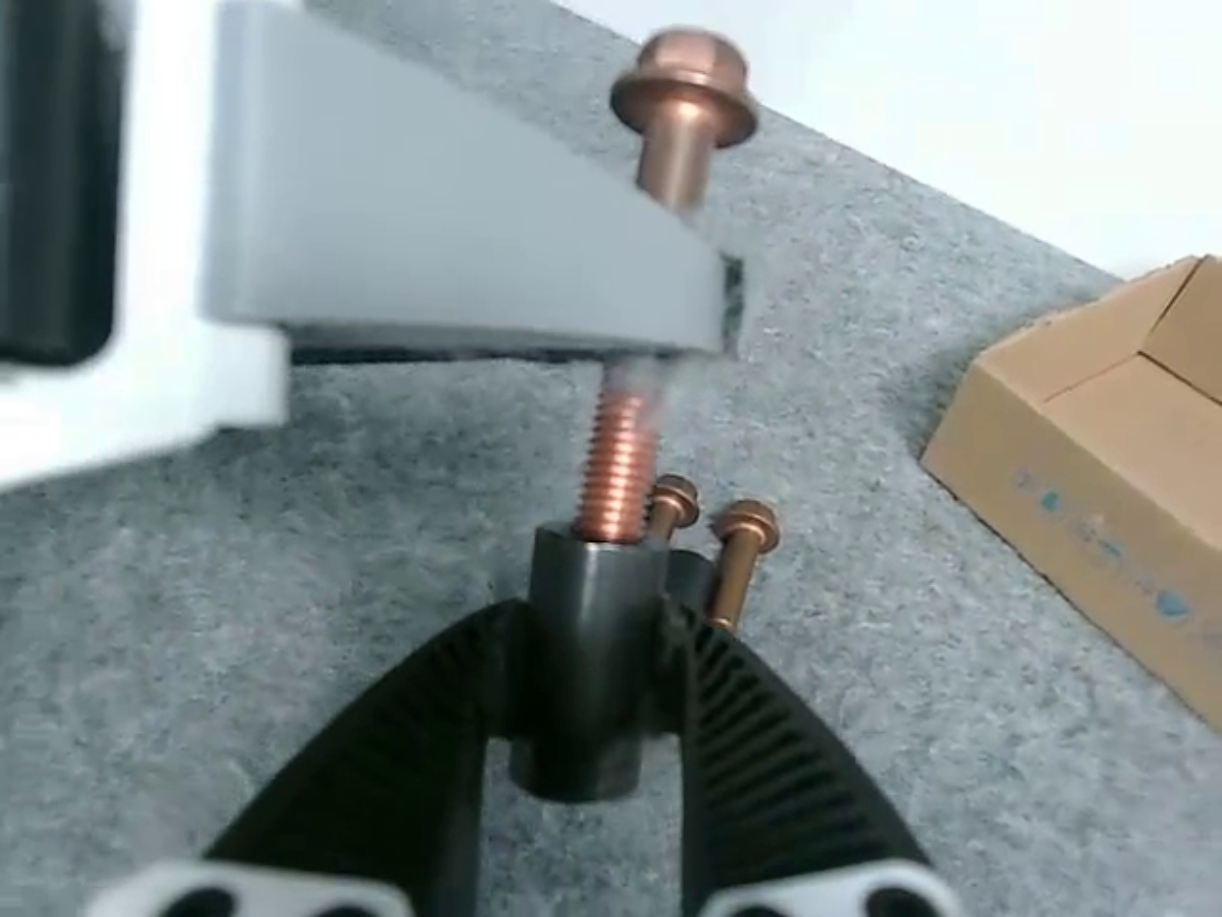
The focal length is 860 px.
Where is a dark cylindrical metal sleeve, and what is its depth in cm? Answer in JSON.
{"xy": [587, 621], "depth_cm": 11.2}
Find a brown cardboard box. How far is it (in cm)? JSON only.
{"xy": [1093, 459], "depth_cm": 25.5}
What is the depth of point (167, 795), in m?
0.202
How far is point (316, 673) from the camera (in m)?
0.228
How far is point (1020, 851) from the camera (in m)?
0.219
